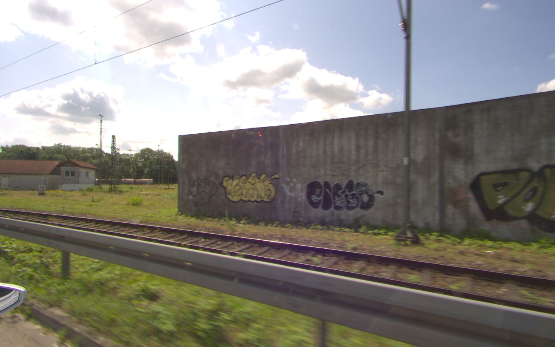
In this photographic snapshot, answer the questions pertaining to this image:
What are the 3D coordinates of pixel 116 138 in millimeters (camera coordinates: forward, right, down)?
(46320, -26301, -6333)

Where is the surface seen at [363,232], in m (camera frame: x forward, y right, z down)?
(9.73, 2.92, 1.78)

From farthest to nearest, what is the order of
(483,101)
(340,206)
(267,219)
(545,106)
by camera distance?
(267,219), (340,206), (483,101), (545,106)

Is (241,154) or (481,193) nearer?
(481,193)

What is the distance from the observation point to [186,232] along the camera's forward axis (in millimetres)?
9408

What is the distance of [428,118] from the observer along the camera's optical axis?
939cm

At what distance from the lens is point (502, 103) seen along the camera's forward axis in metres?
8.27

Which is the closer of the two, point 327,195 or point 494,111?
point 494,111

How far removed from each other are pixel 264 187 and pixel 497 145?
8.38m

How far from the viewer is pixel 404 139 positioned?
977 centimetres

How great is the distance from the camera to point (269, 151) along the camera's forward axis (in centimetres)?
1256

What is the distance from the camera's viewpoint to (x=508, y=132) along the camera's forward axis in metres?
8.17

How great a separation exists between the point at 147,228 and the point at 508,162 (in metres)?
11.8

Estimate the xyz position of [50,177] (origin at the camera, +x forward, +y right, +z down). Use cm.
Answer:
(6113, -4898, -28)

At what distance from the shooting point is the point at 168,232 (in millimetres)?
9762

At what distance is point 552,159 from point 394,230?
448 centimetres

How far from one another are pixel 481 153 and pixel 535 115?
1545mm

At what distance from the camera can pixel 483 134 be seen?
8528 millimetres

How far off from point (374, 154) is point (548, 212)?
4.95 metres

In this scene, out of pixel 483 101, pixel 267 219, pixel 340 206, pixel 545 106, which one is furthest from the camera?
pixel 267 219

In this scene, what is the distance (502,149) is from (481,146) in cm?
52

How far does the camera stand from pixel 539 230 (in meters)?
7.70

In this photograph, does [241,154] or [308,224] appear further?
[241,154]
